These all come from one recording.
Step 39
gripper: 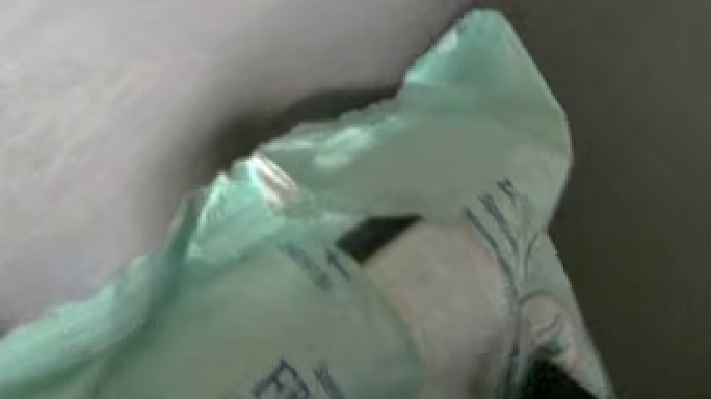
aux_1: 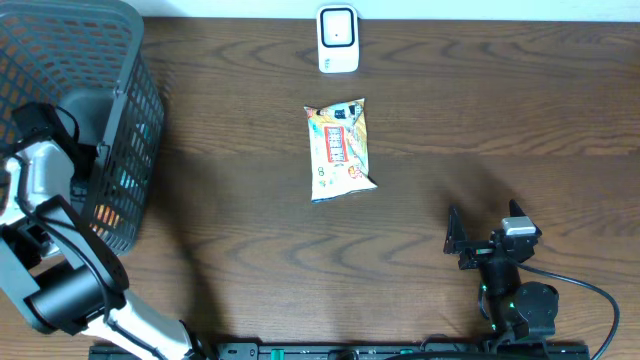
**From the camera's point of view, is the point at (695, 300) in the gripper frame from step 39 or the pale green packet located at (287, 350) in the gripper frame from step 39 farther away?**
the point at (695, 300) in the gripper frame from step 39

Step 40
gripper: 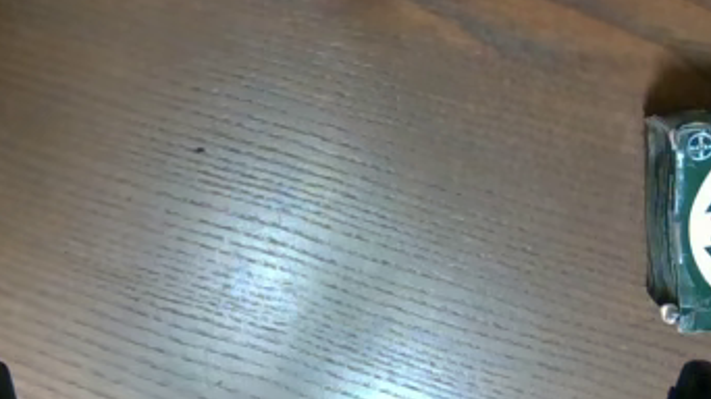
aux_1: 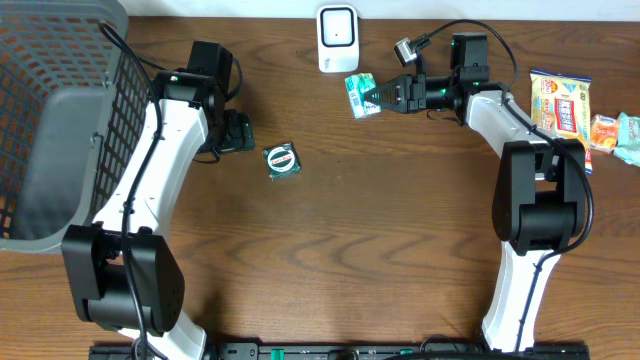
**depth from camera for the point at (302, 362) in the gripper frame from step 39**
roughly 6.6 cm

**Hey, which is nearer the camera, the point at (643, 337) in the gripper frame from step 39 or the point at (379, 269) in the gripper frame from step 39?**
the point at (379, 269) in the gripper frame from step 39

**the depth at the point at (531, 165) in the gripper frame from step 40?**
roughly 21.5 cm

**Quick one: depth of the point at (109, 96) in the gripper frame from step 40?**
roughly 22.0 cm

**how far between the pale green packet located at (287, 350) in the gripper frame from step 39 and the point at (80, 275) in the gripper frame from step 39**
roughly 4.3 cm

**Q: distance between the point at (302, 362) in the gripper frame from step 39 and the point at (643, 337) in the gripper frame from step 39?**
roughly 7.7 cm

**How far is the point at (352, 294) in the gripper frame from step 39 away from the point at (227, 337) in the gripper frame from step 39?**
roughly 1.3 cm

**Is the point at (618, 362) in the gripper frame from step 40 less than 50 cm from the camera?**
yes

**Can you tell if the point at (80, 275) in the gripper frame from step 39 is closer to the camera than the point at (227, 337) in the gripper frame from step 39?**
no

